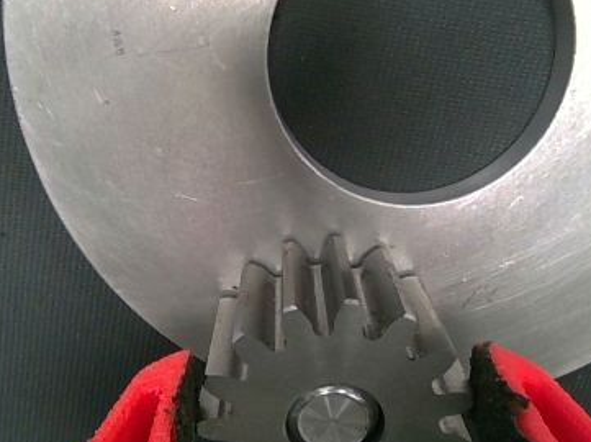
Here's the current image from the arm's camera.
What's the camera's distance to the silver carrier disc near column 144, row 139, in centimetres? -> I'd estimate 10.8 centimetres.
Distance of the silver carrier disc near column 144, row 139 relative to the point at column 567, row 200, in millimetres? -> 75 millimetres
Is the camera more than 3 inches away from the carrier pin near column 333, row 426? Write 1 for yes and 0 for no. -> 1
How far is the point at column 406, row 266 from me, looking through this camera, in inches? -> Depth: 4.6 inches.
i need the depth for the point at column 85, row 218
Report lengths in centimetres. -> That's 11.2 centimetres.
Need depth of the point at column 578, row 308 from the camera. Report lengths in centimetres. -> Close to 12.1 centimetres.
